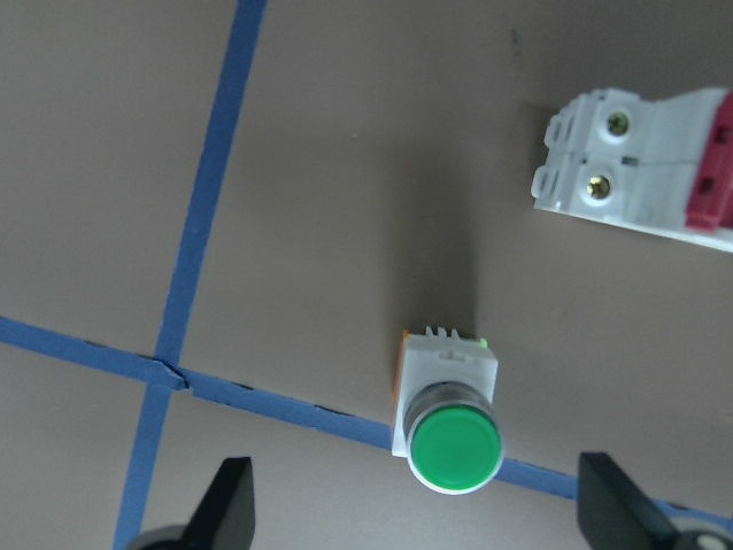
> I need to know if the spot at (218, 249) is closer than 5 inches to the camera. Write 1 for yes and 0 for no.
0
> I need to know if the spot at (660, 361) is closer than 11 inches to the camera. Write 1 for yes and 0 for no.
1
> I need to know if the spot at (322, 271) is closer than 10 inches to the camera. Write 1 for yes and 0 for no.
1
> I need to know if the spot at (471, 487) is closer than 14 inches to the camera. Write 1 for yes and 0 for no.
1
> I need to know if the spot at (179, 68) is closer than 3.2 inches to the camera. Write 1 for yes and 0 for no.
0
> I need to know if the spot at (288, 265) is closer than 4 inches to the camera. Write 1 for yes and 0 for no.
0
